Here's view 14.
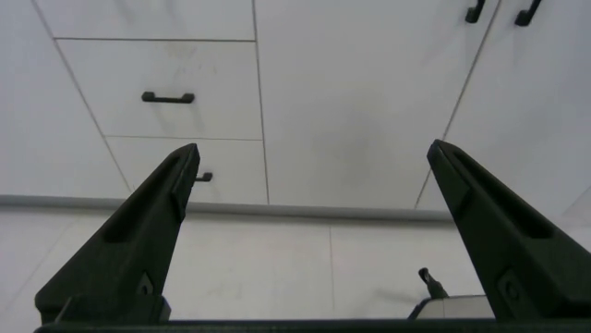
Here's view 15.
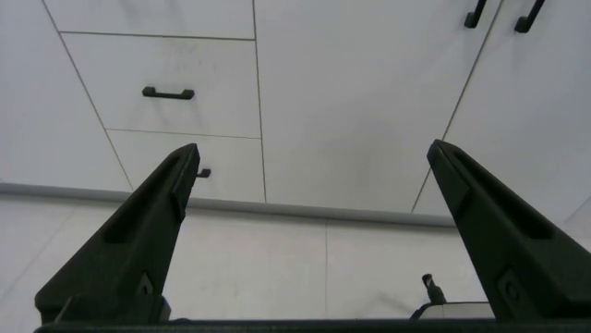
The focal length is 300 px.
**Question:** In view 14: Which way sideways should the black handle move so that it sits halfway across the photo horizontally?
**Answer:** right

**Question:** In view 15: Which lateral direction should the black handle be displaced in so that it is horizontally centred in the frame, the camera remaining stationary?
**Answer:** left

